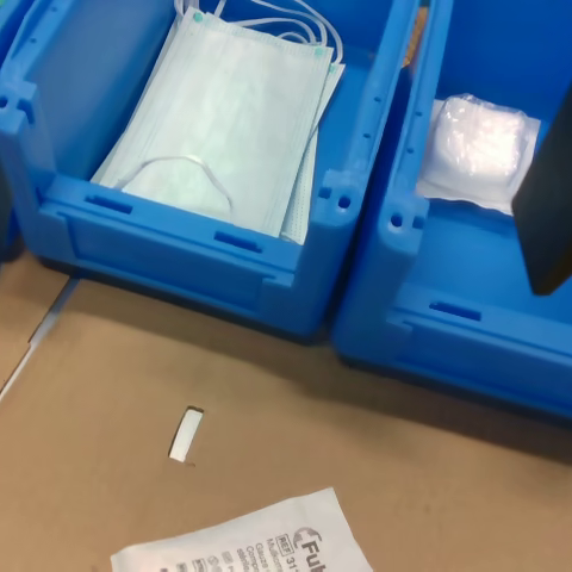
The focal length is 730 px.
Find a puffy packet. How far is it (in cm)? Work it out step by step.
Pixel: (479, 150)
Edge pixels: (469, 202), (489, 102)
Apparent size = √((489 − 469)² + (202 − 102)²) = 102 px
Physical size ≈ 6.0 cm
Depth = focal length × physical size ÷ apparent size = 730 × 6.0 ÷ 102 = 42.9 cm
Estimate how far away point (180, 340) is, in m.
0.35
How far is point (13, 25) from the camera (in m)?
0.30
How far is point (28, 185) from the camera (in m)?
0.31
